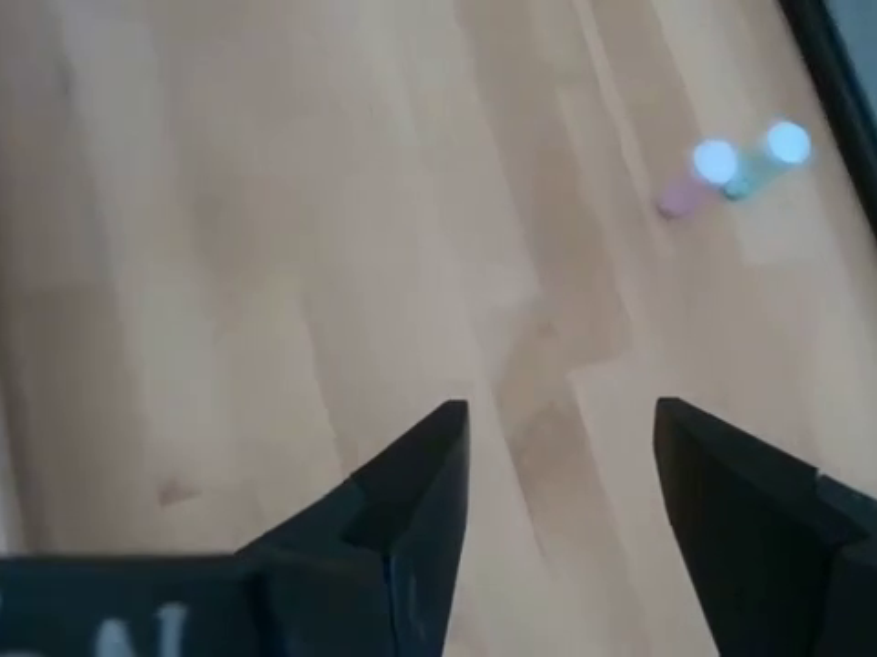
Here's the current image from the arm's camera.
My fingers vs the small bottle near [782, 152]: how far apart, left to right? right by 151 millimeters
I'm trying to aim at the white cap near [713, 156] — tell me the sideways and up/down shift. right by 107 millimeters, then up by 29 millimeters
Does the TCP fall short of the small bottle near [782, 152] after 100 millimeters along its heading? yep
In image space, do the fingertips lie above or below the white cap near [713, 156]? below
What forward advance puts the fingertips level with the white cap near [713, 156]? 250 millimeters
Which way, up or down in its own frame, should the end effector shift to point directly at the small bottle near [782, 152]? up
